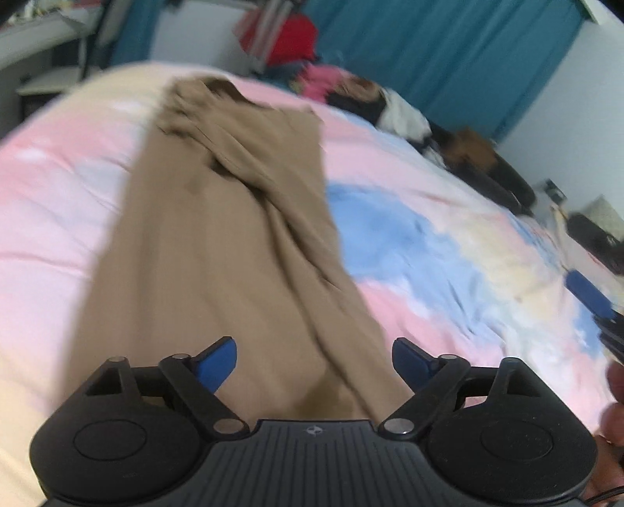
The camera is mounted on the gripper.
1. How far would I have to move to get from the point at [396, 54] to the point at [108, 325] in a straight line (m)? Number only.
1.81
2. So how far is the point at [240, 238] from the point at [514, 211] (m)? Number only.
1.53
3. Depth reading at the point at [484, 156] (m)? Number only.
1.48
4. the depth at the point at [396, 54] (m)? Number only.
1.27
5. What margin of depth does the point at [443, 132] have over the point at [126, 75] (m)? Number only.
1.22
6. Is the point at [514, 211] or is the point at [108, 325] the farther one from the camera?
point at [514, 211]
